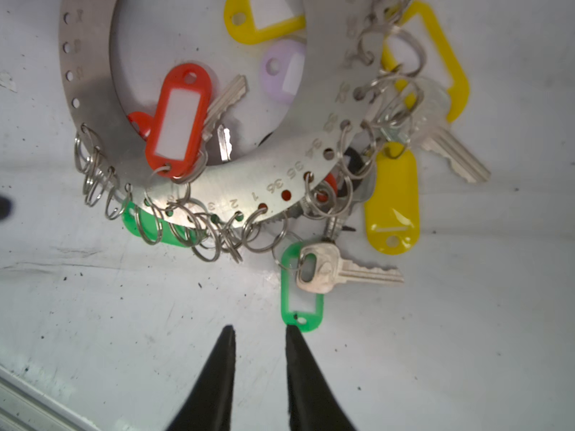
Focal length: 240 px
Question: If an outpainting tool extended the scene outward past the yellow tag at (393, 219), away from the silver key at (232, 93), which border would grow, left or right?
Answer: right

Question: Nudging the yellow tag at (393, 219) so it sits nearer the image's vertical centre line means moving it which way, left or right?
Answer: left

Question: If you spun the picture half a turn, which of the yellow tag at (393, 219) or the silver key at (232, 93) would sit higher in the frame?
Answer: the yellow tag

